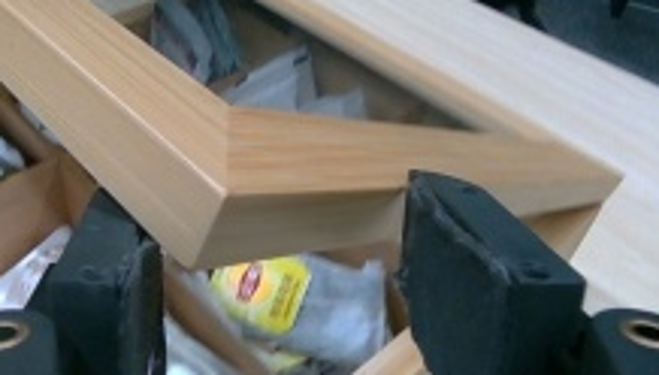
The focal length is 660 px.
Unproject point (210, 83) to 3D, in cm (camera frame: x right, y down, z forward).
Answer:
(-5.4, -4.7, 28.9)

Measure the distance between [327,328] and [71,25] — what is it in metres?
0.150

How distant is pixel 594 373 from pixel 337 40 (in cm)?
27.3

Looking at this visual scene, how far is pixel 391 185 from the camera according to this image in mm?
103

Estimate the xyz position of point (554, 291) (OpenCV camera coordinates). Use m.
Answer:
(0.022, 0.011, 0.071)

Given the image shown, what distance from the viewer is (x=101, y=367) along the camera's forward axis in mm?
68

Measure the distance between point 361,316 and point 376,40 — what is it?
0.494 feet

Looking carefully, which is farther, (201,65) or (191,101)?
(201,65)

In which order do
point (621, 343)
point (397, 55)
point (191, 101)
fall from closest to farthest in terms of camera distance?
point (621, 343)
point (191, 101)
point (397, 55)

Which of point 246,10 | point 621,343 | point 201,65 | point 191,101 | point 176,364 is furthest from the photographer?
point 246,10

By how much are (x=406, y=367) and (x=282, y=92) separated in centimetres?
15.5

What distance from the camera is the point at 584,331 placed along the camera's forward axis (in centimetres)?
7.2

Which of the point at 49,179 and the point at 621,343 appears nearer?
the point at 621,343

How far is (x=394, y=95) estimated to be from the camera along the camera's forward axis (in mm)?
304

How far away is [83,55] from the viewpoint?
0.304 feet

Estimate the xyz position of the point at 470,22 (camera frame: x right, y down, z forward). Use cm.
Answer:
(10.4, -12.5, 51.9)

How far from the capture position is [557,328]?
73 mm

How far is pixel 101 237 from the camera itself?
77 mm

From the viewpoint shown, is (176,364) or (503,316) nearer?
(503,316)

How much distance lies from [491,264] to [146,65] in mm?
61

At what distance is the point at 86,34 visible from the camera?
106mm

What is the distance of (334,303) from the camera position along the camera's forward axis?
23.2 cm

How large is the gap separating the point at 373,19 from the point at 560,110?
0.488 ft
